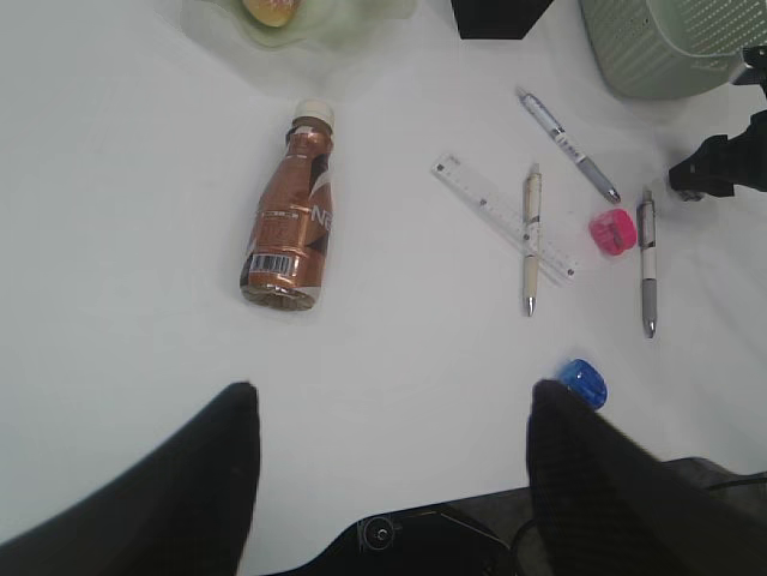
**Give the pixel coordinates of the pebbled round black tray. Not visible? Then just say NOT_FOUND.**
NOT_FOUND

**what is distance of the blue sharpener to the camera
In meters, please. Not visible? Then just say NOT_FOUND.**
0.492 meters

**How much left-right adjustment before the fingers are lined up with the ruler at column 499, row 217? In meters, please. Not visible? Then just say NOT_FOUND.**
right by 0.098 meters

